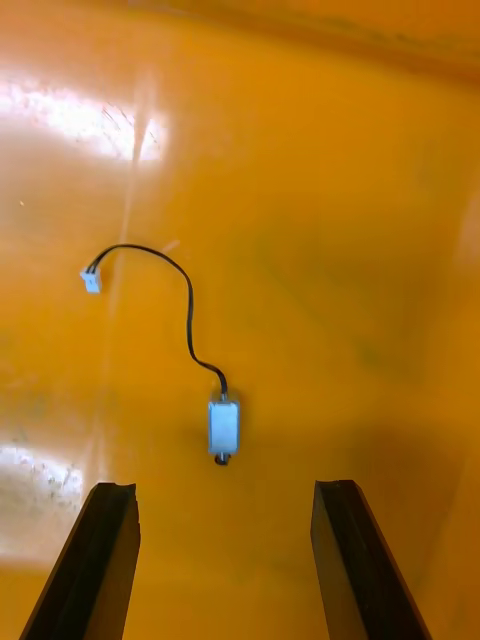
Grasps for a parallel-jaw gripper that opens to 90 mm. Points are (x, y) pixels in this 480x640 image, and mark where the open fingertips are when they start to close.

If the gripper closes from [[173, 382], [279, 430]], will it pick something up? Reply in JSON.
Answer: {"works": true}

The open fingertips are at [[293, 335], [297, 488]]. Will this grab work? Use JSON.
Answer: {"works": false, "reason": "misses"}

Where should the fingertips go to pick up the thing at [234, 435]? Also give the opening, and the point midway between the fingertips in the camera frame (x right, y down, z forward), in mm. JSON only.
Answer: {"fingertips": [[178, 425], [268, 422]], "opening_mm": 34, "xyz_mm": [-3, 43, 148]}

